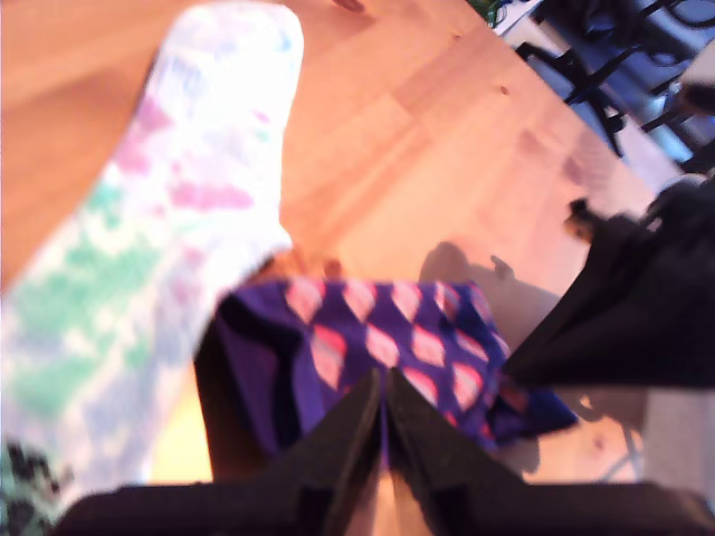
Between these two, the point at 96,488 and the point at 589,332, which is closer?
the point at 96,488

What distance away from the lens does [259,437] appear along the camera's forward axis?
180mm

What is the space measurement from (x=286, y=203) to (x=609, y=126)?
8.187ft

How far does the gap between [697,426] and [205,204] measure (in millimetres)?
340

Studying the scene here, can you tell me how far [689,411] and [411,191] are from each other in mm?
243

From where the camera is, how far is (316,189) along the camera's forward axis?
28.1 cm

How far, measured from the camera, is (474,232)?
0.337m

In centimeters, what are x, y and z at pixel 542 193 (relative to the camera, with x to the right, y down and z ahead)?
(13.7, -6.8, 40.4)

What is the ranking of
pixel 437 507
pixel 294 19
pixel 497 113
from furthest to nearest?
pixel 497 113
pixel 294 19
pixel 437 507

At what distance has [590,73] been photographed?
241.0 centimetres

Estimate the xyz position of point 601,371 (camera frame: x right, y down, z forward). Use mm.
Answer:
(97, 39, 213)

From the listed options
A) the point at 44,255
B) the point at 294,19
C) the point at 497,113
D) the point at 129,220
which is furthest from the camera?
the point at 497,113

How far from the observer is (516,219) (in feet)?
1.213

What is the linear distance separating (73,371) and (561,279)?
30.7 cm

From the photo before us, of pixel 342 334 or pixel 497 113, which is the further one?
pixel 497 113

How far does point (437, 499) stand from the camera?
0.071 m

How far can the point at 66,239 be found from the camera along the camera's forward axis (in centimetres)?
19.9

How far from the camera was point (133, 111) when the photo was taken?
0.242 m

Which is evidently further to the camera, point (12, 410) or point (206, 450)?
point (206, 450)

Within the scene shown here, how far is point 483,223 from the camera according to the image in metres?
0.346

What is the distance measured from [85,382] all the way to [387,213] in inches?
7.13

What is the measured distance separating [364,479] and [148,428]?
10.6cm

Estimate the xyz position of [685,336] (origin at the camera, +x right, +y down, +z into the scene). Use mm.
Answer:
(122, 23, 197)
